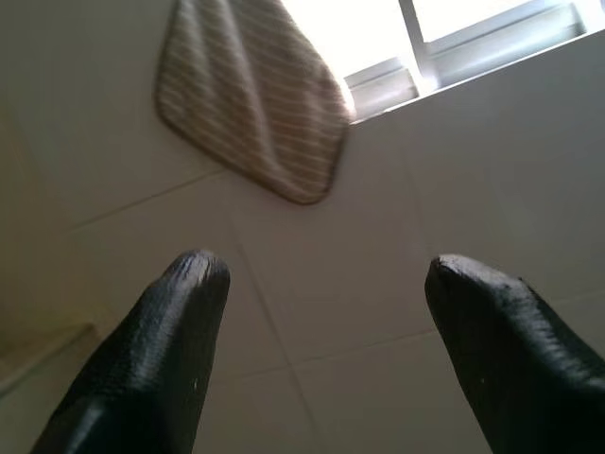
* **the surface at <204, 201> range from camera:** 437mm
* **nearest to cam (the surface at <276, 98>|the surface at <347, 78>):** the surface at <276, 98>
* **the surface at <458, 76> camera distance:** 437mm
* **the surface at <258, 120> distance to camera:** 394mm
